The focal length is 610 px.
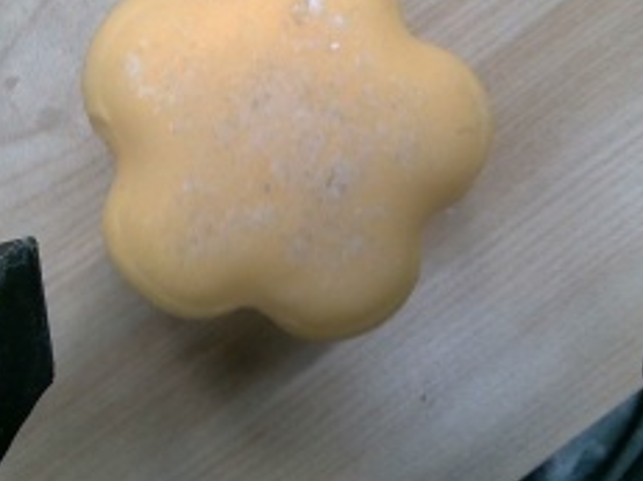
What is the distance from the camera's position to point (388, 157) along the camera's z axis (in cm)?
8.8

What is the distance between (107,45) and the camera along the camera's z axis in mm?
84

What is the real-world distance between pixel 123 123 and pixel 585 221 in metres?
0.097

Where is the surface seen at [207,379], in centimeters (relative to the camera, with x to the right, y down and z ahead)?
(-2.4, 2.9, 12.4)

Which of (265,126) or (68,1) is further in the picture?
(68,1)

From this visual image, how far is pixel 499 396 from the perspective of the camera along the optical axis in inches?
5.27

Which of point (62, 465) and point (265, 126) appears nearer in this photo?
point (265, 126)

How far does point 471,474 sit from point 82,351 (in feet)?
0.291

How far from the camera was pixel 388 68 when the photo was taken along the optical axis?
8.7 cm

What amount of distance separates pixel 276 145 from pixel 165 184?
0.017 meters

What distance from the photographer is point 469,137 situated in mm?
92

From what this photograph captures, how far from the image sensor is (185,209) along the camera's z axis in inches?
3.35

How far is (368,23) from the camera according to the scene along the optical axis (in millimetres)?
87

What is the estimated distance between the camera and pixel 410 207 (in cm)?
9.1

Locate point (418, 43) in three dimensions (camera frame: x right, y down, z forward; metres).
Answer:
(0.014, -0.030, 0.092)

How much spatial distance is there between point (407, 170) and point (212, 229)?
0.097ft

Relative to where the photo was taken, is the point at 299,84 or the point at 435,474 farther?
the point at 435,474
